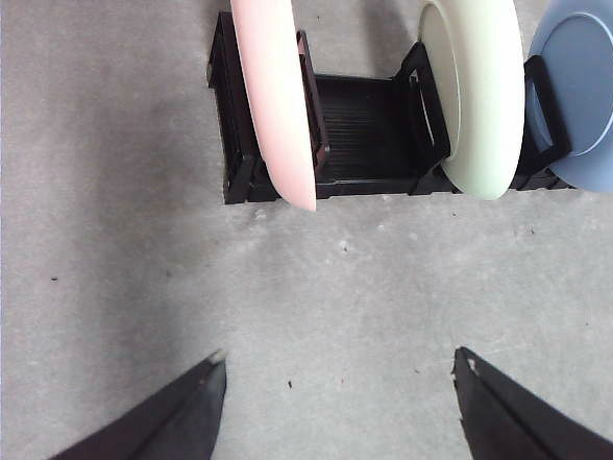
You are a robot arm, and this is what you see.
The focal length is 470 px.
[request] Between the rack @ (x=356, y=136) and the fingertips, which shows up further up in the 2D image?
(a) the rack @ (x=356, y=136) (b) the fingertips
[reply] (a)
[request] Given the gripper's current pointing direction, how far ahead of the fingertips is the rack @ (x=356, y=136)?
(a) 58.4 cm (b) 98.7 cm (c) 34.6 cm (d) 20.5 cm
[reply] (c)
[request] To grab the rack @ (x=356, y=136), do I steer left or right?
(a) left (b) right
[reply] (b)
